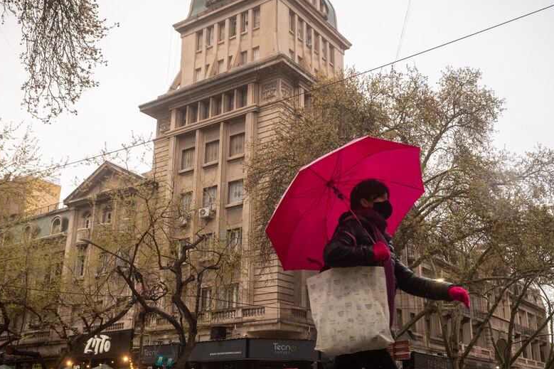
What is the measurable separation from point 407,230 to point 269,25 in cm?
1967

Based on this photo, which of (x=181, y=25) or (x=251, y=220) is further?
(x=181, y=25)

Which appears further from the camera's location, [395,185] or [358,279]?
[395,185]

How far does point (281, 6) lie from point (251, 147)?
10.4m

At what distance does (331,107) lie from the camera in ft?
70.3

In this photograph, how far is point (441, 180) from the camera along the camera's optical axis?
864 inches

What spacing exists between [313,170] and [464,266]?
79.7 feet

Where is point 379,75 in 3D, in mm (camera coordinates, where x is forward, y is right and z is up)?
(21861, 3953, 4189)

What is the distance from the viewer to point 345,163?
390 centimetres

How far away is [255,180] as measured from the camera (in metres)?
22.4

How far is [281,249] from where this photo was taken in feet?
13.4

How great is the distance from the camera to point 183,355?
21.7 metres

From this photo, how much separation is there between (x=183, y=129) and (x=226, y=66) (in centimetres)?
504

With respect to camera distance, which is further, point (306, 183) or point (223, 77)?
point (223, 77)

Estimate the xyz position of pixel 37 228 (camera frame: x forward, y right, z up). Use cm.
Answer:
(3173, -1323, -244)

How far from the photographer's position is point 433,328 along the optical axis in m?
40.5

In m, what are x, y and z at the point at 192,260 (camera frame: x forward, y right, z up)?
(26.78, -3.98, -3.59)

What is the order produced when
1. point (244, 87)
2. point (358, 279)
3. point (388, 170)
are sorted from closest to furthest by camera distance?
point (358, 279), point (388, 170), point (244, 87)

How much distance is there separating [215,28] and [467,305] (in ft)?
123

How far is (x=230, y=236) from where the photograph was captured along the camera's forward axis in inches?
1098

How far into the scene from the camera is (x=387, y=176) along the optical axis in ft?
13.9

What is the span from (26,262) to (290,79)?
17574 mm

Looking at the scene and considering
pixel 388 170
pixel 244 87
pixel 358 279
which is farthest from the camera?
pixel 244 87
